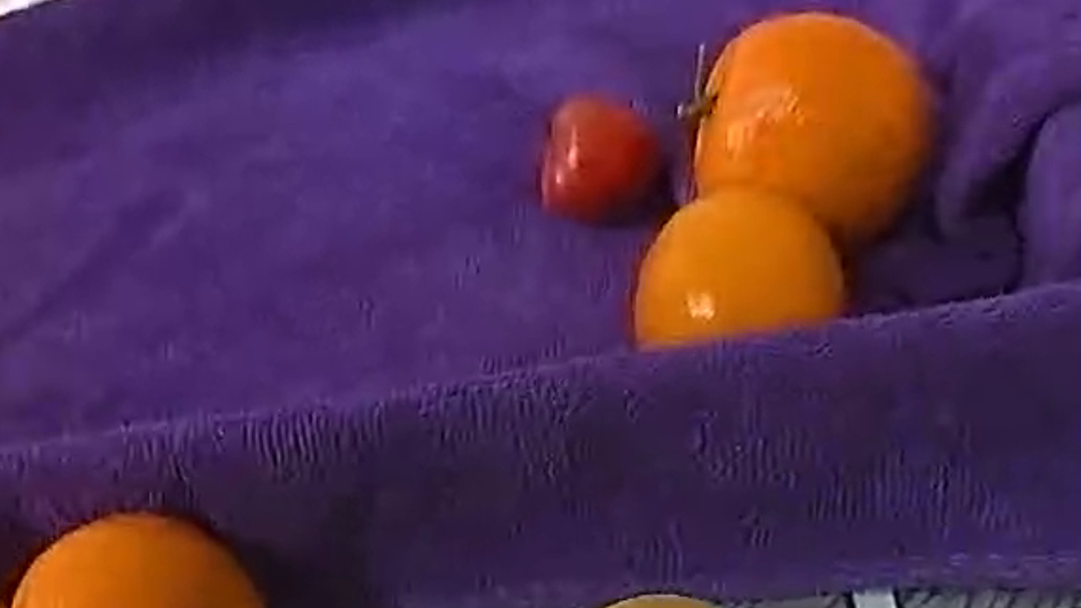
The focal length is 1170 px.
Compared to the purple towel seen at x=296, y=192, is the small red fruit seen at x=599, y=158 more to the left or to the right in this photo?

right

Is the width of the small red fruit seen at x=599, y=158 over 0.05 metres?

no

